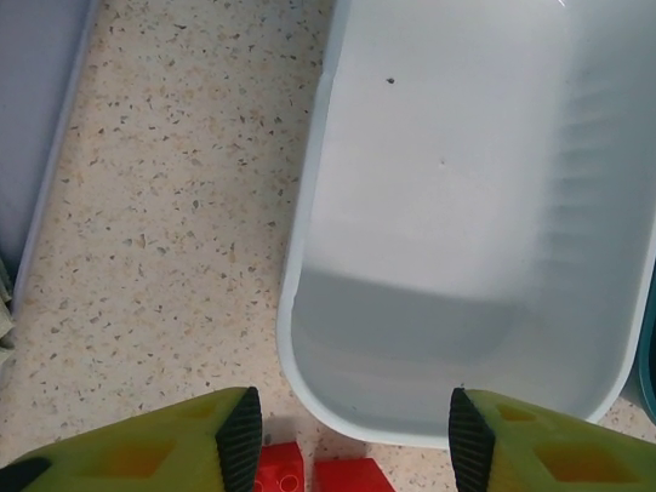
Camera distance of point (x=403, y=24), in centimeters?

The depth is 23.4 cm.

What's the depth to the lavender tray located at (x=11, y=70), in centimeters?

Roughly 19.6 cm from the viewpoint.

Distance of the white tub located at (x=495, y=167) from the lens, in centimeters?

About 25.1 cm from the camera.

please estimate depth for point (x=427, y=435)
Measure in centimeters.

That's 18.4 cm.

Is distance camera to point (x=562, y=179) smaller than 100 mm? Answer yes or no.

No

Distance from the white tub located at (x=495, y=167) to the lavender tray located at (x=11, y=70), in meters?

Around 0.229 m.

